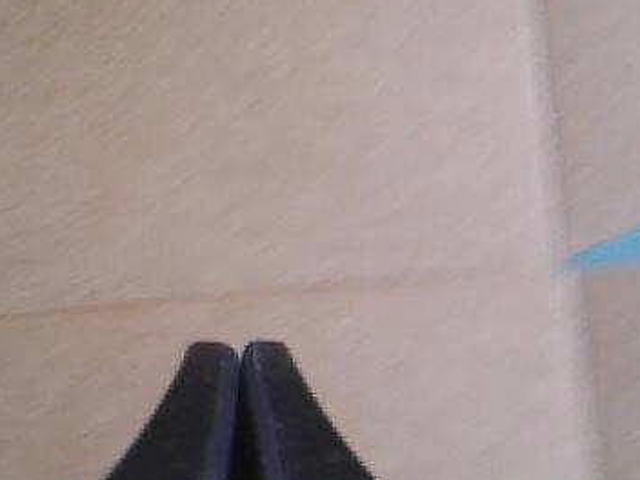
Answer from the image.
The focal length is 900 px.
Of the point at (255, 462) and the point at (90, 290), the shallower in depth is the point at (255, 462).
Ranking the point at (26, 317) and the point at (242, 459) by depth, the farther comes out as the point at (26, 317).
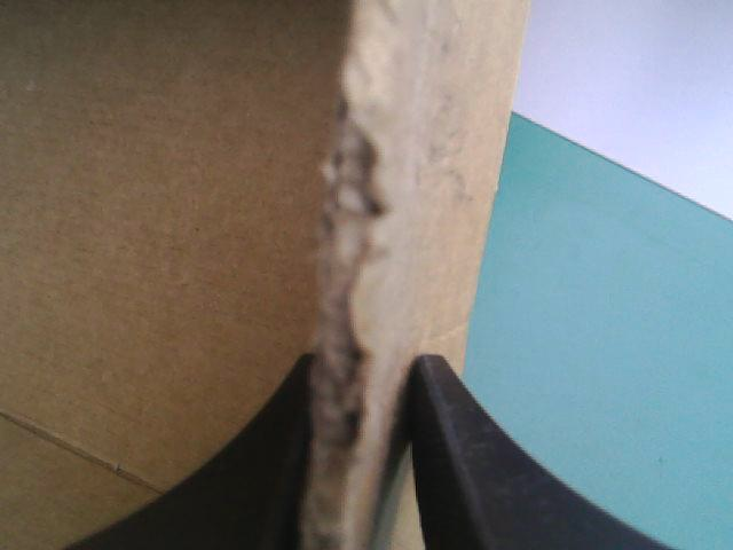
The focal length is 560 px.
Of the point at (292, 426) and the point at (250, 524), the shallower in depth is the point at (250, 524).
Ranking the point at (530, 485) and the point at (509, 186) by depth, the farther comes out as the point at (509, 186).
